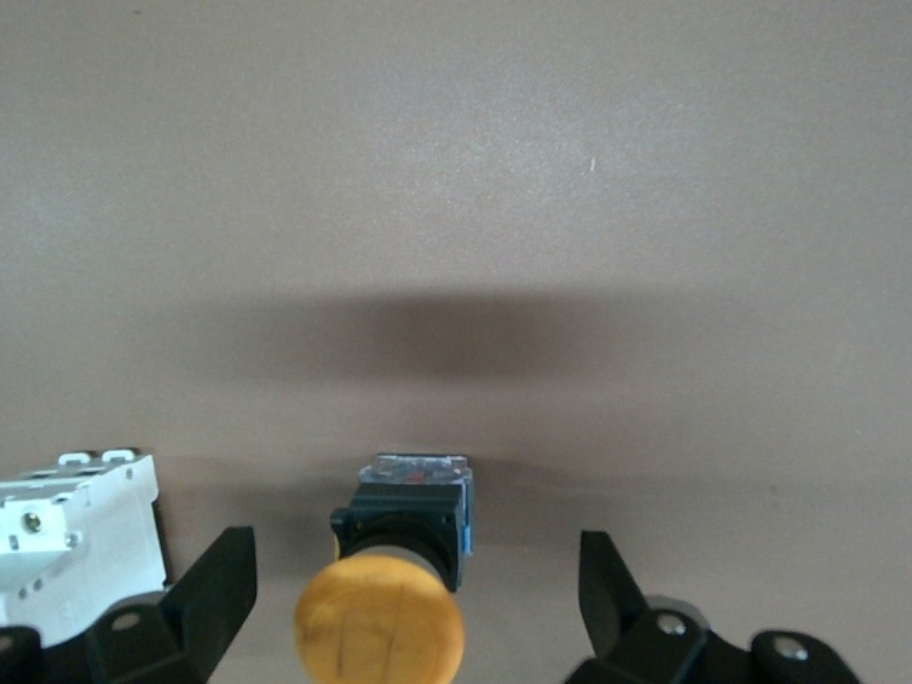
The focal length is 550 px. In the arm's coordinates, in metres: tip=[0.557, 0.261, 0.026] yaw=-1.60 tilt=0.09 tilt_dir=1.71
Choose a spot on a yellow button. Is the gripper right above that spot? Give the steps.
Yellow button: pixel (378, 620)
Going straight down, the gripper lands at: (423, 544)
Offset right in the image ≈ -0.003 m
Offset up in the image ≈ 0.006 m, ignoring height (the point only appears below the landing spot because of the viewpoint)
Image right, in the arm's axes = (cos(yaw), sin(yaw)) = (cos(-1.60), sin(-1.60)) = (-0.029, -1.000)
Image up, in the arm's axes = (-sin(yaw), cos(yaw)) = (1.000, -0.029)
Move = offset right · image right + offset up · image up = -0.003 · (-0.029, -1.000) + 0.006 · (1.000, -0.029) = (0.006, 0.003) m
Goal = tip + move = (0.557, 0.261) + (0.006, 0.003) = (0.563, 0.264) m
Distance to move = √(0.006² + 0.003²) = 0.007 m
Lined up (within 0.02 m)? 0.007 < 0.02, so yes
